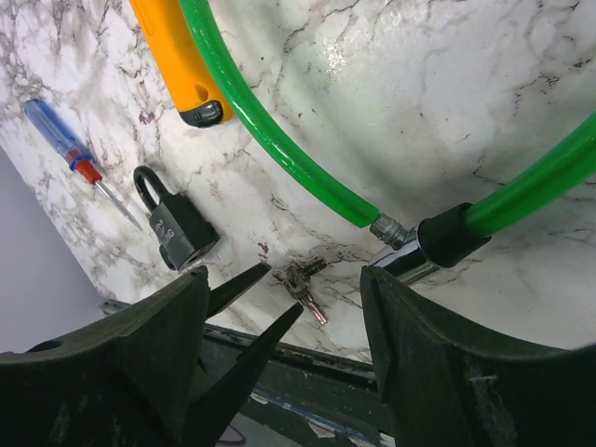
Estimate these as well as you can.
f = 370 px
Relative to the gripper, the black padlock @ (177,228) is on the left.
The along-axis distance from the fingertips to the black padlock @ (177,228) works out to 95 mm.
